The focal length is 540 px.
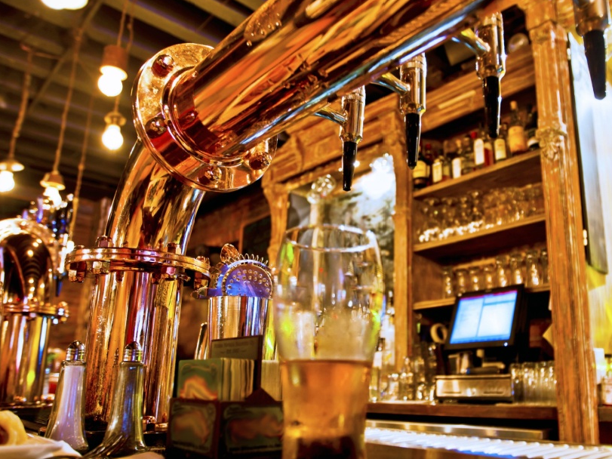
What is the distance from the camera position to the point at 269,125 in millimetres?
780

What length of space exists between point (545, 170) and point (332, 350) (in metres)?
2.07

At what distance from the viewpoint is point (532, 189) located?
262 centimetres

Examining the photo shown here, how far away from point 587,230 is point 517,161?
53cm

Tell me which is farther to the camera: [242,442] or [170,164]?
[170,164]

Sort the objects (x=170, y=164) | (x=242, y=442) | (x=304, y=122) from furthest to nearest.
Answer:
(x=304, y=122) > (x=170, y=164) > (x=242, y=442)

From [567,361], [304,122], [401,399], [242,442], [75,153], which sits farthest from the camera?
[75,153]

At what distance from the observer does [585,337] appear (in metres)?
2.02

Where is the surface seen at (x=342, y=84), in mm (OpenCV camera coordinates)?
(45, -174, 656)

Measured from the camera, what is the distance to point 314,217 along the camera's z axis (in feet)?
13.2

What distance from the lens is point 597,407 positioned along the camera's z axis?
1925 mm

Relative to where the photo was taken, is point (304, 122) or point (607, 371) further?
point (304, 122)

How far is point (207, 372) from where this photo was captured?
2.26 ft

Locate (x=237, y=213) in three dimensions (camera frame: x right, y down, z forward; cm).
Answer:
(-69, -16, 554)

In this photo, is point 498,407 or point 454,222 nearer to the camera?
point 498,407

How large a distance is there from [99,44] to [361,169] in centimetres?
210

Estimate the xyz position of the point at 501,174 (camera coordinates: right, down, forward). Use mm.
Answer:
(1008, -285, 2714)

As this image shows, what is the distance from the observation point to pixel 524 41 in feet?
8.78

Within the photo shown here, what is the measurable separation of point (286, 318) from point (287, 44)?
350 millimetres

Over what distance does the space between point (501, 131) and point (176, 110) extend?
234cm

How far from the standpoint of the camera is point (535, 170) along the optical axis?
8.60 ft

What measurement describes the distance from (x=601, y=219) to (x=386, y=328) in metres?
1.41

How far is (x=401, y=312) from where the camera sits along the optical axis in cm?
290
